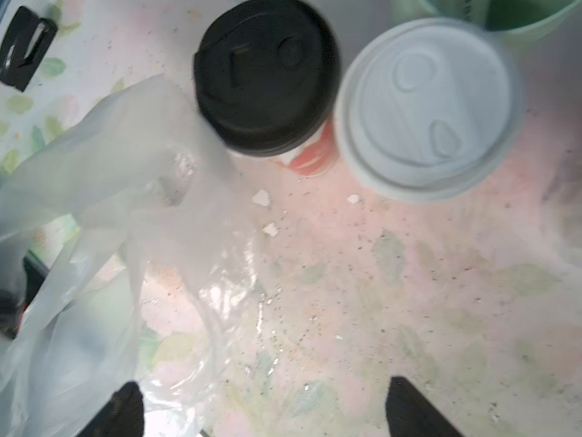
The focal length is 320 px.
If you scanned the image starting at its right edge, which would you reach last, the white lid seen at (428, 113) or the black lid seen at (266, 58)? the black lid
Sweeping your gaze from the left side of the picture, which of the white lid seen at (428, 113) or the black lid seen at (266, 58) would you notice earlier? the black lid
